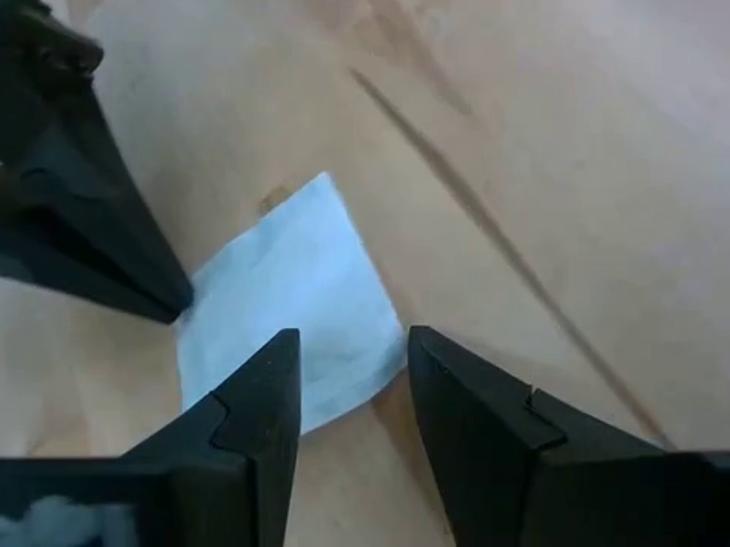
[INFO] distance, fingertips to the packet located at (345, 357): 6 mm.
